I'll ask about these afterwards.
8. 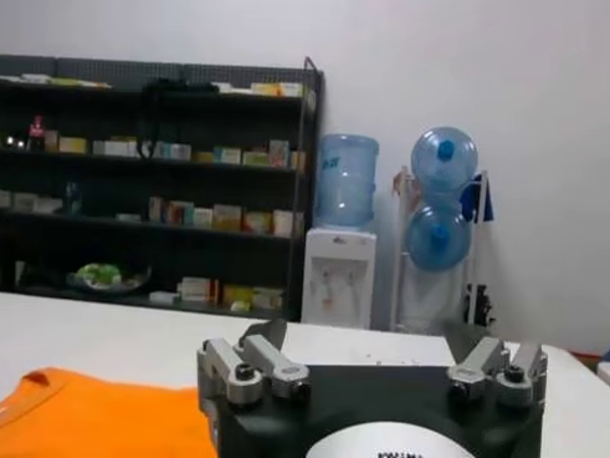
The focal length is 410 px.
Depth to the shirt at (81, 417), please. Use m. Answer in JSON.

{"answer_m": 0.43}

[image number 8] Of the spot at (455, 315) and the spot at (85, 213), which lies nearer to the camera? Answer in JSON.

{"answer": "spot at (455, 315)"}

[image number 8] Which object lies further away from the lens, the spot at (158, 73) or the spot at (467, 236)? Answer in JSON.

{"answer": "spot at (158, 73)"}

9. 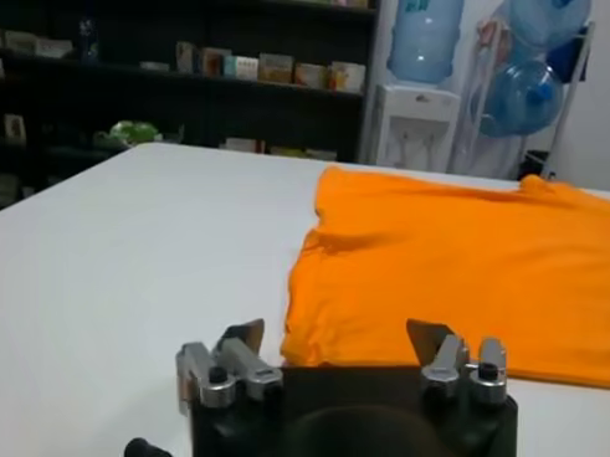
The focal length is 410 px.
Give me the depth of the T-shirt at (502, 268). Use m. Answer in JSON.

{"answer_m": 0.37}

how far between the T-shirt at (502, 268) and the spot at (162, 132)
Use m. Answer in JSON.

{"answer_m": 1.93}

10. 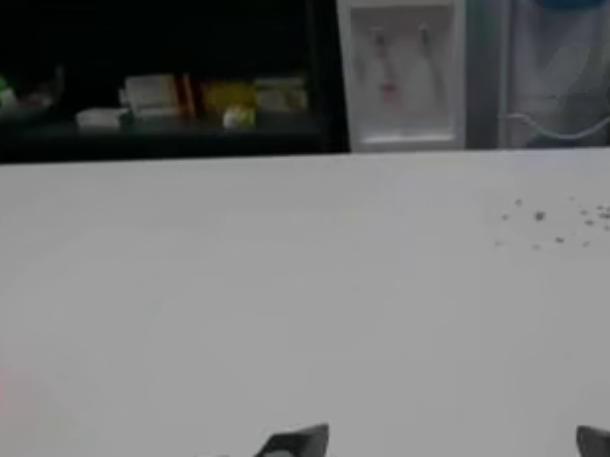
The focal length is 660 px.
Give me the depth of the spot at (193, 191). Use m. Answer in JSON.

{"answer_m": 0.66}

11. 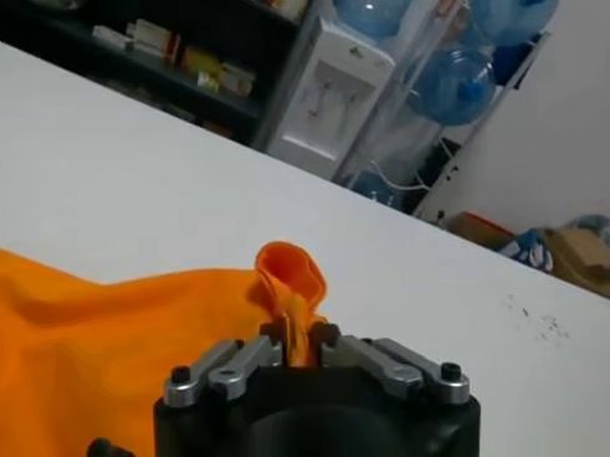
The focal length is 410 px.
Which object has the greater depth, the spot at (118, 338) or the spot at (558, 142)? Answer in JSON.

{"answer": "spot at (558, 142)"}

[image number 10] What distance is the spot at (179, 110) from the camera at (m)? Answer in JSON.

{"answer_m": 2.02}

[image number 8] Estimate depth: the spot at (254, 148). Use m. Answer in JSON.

{"answer_m": 2.05}

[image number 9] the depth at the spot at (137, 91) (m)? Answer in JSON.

{"answer_m": 1.96}

